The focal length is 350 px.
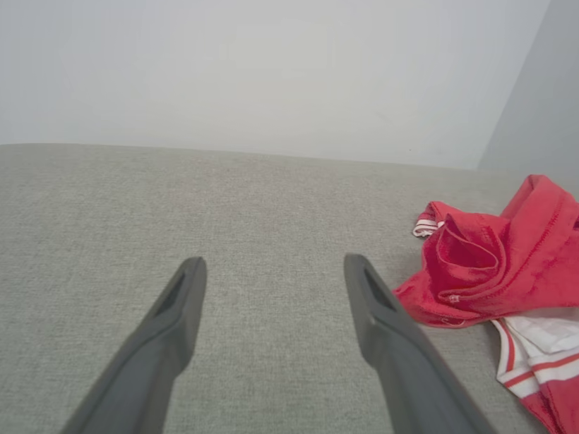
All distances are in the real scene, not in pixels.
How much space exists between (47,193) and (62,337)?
0.618 ft

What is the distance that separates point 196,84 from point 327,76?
0.24 m

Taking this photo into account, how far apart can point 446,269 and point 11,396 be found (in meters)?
0.27

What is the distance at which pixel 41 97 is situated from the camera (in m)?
0.58

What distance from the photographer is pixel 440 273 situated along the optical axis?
23.7cm

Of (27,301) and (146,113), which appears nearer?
(27,301)

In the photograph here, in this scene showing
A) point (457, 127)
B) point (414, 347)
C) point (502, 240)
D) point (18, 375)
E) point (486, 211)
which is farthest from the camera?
point (457, 127)

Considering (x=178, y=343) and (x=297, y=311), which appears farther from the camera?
(x=297, y=311)

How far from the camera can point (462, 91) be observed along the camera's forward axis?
674mm

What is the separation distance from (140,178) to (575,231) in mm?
388

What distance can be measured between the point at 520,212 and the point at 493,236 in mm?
31

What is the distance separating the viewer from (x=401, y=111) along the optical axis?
686 millimetres

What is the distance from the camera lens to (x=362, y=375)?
21.5cm

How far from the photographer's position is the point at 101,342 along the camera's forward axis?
0.688ft

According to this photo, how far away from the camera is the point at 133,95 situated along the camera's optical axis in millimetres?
602

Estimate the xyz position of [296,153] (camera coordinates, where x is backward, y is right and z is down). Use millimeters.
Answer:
(-705, 14, -132)

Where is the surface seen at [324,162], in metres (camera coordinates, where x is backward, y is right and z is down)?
(-0.454, 0.046, -0.073)

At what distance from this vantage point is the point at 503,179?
485 mm

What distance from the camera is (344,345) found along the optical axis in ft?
0.75

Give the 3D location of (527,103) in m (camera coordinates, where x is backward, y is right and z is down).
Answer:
(-0.699, 0.487, -0.233)

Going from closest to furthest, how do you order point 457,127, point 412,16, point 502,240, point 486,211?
1. point 502,240
2. point 486,211
3. point 412,16
4. point 457,127

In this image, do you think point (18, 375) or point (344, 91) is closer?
point (18, 375)

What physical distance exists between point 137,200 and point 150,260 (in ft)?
0.30
